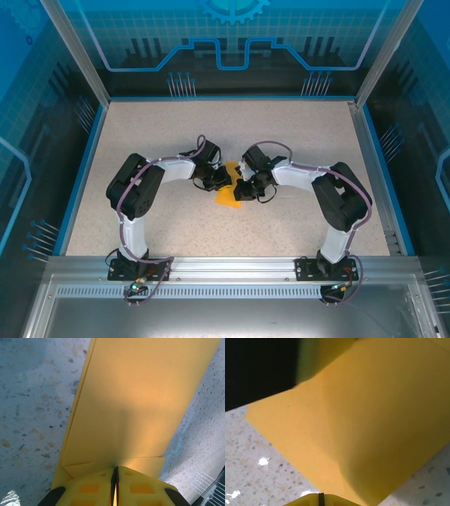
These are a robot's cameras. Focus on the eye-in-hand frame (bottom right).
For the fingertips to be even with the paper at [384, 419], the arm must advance 13 millimeters.
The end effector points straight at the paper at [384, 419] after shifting 25 millimeters to the right and 36 millimeters up.
